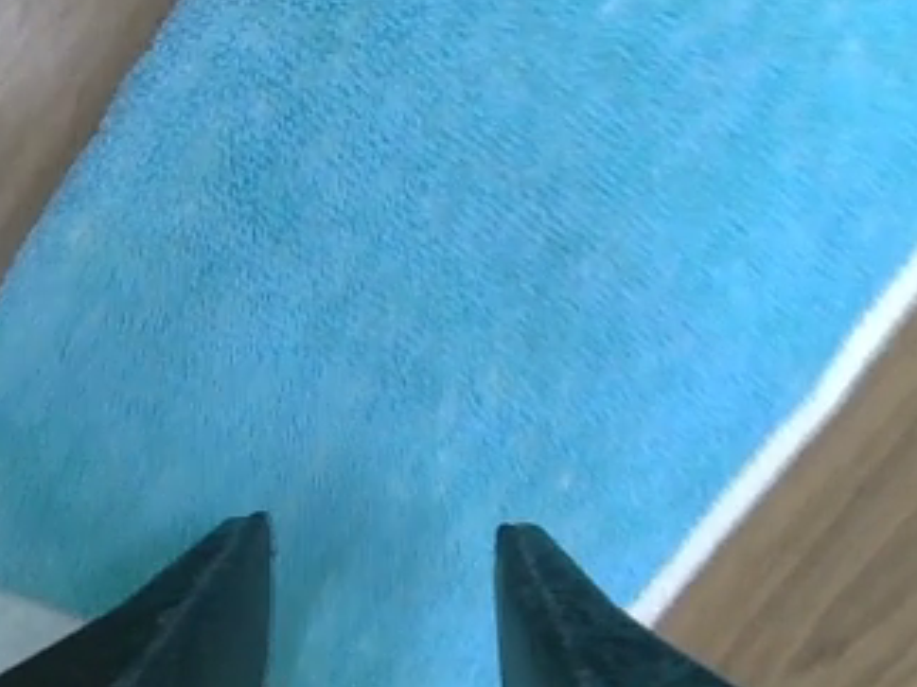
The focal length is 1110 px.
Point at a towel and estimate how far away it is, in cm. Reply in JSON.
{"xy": [577, 103], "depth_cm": 16.8}
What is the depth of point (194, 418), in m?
0.168
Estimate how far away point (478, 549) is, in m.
0.187
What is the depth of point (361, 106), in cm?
16.0
